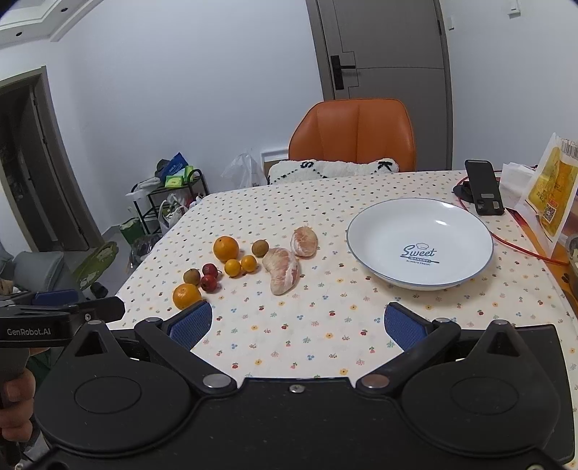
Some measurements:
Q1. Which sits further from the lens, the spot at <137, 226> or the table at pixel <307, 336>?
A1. spot at <137, 226>

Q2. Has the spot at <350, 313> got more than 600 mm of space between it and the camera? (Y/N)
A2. N.

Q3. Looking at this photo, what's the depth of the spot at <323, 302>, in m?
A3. 0.318

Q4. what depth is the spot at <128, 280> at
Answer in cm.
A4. 42.5

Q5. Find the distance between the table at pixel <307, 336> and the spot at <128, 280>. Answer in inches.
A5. 14.0

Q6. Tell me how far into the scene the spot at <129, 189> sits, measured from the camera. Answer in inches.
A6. 84.3

